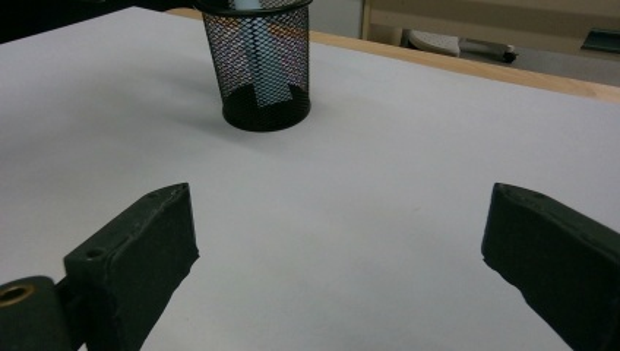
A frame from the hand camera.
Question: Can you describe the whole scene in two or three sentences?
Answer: A black mesh holder stands on a pale tabletop with a light-coloured strip visible inside it. Two dark gripper fingers reach in from the left and right sides, with an open space between them. Beyond the wooden edge of the table, part of the room is visible in the background.

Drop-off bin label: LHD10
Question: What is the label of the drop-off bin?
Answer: LHD10

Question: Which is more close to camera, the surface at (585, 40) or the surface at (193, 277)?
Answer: surface at (193, 277)

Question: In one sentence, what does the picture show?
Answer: It shows a robot gripper's open dark fingers above a pale table, with a black mesh container standing farther back.

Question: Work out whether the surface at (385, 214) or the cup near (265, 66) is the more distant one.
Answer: cup near (265, 66)

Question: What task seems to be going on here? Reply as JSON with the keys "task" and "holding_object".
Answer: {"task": "unclear; possibly approaching a mesh container on a table", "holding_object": false}

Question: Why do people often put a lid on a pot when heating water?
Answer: A lid keeps heat in, so the water boils faster.

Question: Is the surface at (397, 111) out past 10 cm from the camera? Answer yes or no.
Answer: yes

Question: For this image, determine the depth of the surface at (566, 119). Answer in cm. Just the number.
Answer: 27.8

